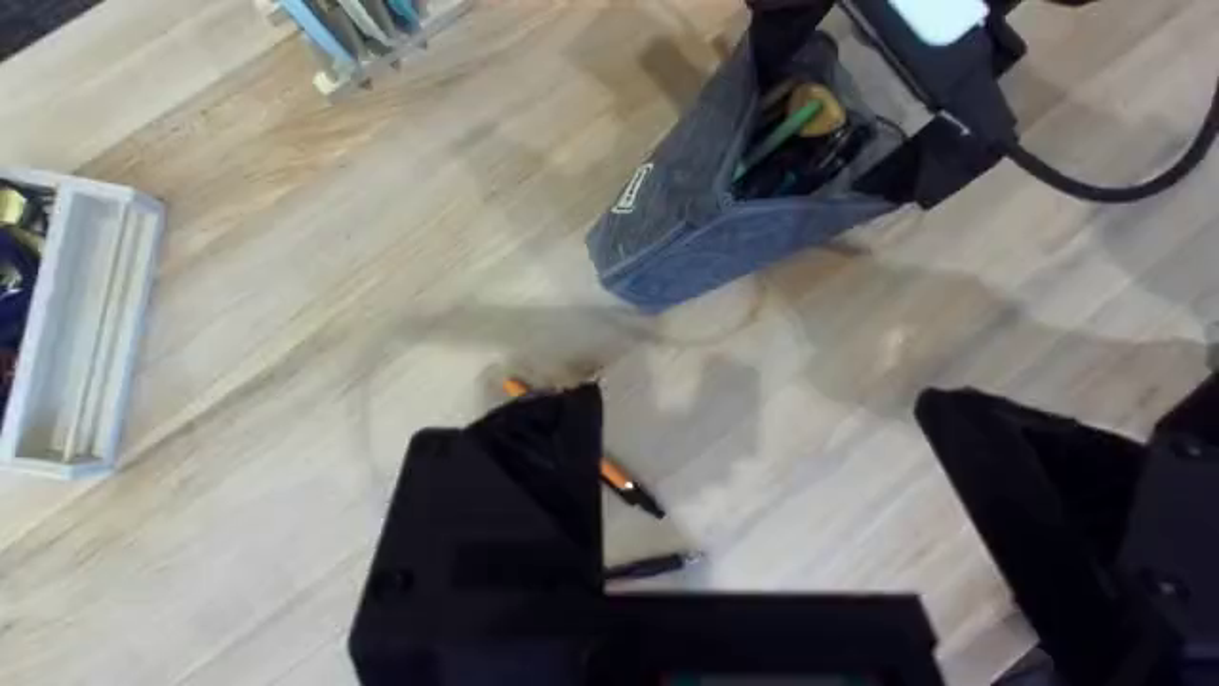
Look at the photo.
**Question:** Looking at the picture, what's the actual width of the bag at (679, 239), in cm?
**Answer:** That'd be about 12.3 cm.

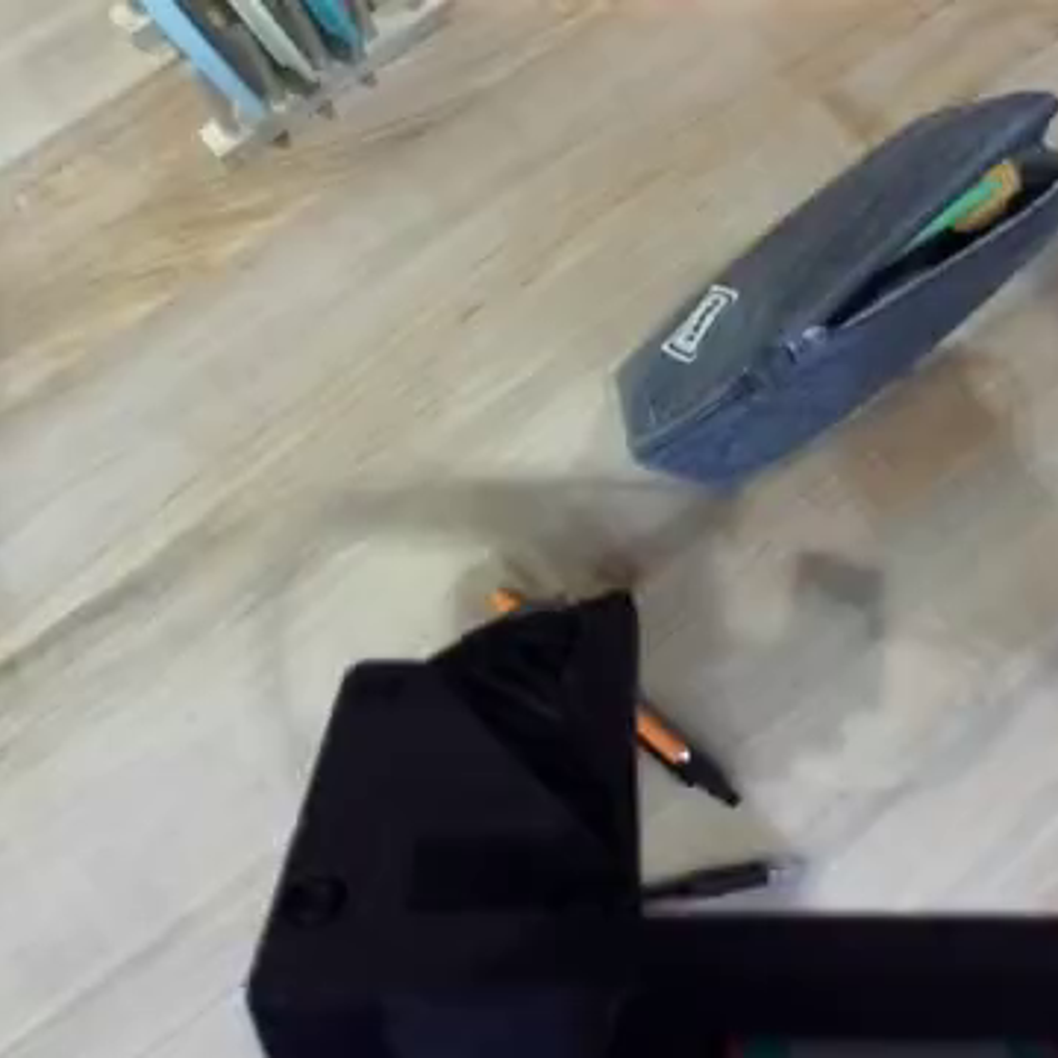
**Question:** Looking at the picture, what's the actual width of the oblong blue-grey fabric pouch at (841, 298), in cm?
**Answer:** That'd be about 8.4 cm.

